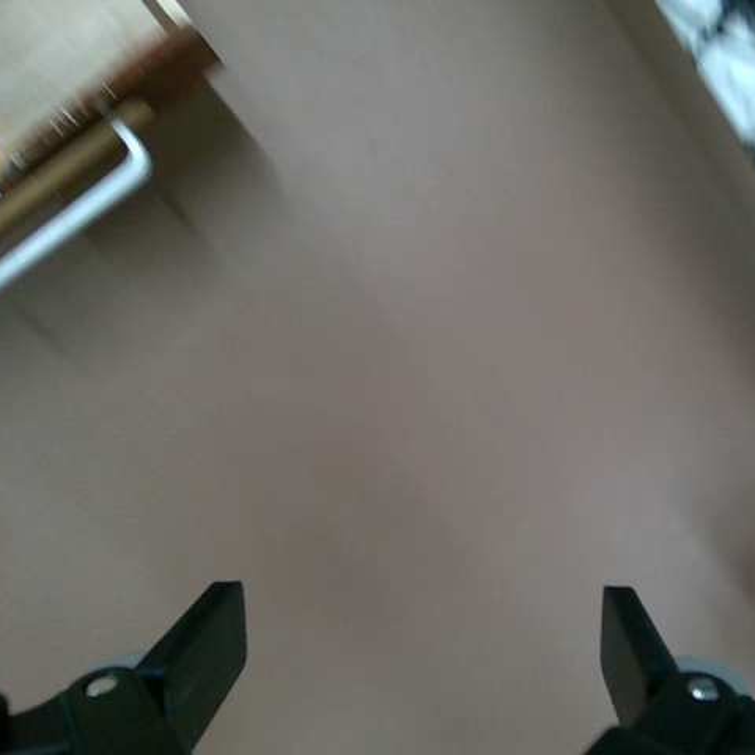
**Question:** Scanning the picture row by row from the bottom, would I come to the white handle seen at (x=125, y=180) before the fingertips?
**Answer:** No.

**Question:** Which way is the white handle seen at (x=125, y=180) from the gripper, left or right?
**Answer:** Left.

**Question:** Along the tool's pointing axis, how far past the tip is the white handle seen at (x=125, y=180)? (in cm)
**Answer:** 28.2 cm.

